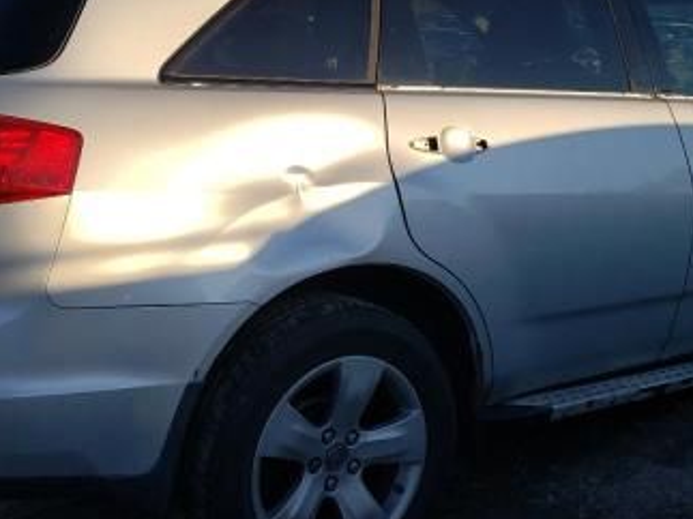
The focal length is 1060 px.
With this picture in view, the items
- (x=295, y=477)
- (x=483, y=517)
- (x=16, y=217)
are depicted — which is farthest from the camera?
(x=483, y=517)

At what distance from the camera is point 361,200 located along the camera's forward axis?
8.59 ft

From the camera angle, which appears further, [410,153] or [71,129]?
[410,153]

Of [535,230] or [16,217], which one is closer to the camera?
[16,217]

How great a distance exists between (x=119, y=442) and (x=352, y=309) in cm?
64

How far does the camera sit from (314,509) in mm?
2708

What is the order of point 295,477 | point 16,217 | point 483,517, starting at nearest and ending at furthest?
point 16,217, point 295,477, point 483,517

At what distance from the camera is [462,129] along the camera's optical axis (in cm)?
283

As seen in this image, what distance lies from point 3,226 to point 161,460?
63 cm

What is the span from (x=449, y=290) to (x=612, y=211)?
0.64 metres

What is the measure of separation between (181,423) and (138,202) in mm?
515

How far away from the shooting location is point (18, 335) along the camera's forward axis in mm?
2280

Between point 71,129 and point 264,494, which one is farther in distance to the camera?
point 264,494

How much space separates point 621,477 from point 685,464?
0.90ft

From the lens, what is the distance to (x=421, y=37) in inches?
114

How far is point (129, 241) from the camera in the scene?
233 centimetres

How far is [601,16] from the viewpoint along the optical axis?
334 cm

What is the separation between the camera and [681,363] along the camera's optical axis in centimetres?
357

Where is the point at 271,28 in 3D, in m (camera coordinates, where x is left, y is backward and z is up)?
(0.19, -2.65, 0.58)

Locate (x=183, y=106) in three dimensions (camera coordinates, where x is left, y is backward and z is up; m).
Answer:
(0.37, -2.42, 0.35)

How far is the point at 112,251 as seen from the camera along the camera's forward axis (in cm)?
232

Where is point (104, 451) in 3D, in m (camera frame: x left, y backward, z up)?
(0.53, -2.39, -0.42)

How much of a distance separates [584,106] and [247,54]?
43.7 inches
